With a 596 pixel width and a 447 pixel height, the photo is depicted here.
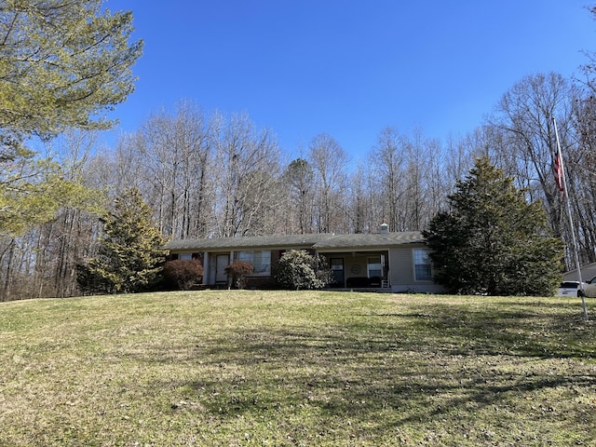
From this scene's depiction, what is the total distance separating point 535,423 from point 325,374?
2.43 metres

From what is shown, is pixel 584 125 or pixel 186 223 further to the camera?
pixel 186 223

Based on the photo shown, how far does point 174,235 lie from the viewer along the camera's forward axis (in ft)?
103

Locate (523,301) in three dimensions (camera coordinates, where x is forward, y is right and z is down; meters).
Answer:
(11.38, 6.89, 2.37)

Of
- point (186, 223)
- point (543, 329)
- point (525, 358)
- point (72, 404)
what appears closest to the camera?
point (72, 404)

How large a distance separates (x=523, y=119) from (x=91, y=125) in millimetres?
30299

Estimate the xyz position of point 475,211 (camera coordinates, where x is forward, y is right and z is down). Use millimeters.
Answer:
(15703, 7462, -490)

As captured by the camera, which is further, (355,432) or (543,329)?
(543,329)

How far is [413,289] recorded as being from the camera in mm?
17656

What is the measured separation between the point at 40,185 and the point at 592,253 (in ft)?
114

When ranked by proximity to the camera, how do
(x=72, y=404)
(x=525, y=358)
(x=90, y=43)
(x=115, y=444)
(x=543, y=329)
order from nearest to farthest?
(x=115, y=444)
(x=72, y=404)
(x=525, y=358)
(x=543, y=329)
(x=90, y=43)

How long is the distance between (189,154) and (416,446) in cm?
3101

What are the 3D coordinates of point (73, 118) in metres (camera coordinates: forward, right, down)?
(9.03, -5.44, -2.53)

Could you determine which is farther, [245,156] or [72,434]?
[245,156]

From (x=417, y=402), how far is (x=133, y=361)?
4225 millimetres

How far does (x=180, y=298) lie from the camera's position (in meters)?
13.1

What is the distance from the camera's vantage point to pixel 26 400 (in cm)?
446

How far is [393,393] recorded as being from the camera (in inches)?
177

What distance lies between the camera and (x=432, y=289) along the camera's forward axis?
1742 centimetres

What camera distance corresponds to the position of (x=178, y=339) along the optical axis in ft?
23.5

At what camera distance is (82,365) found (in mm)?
5707

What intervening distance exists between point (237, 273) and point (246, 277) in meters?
1.11

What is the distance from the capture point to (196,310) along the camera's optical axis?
409 inches
